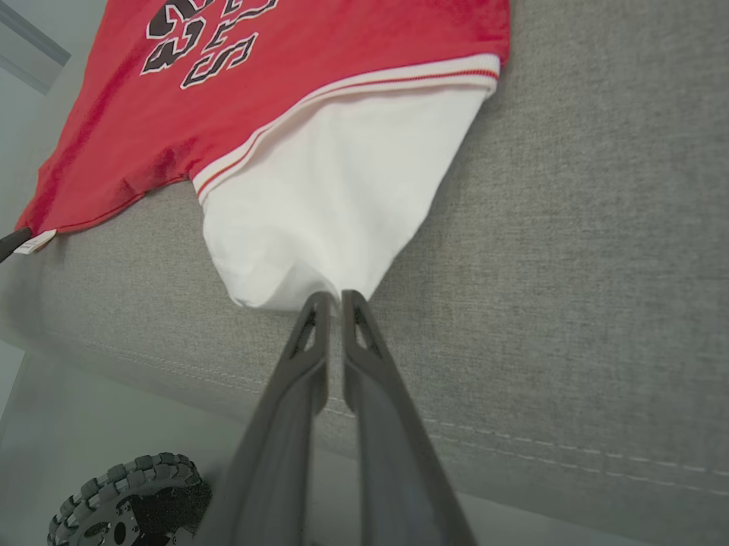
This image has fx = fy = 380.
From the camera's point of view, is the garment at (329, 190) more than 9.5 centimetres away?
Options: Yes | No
Yes
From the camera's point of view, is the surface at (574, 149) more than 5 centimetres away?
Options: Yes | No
Yes
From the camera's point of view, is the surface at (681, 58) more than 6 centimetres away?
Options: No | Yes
Yes
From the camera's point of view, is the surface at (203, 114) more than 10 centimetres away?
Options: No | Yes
Yes
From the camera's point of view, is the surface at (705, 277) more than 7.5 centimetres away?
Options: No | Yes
Yes
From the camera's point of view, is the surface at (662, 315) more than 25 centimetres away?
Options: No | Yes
No
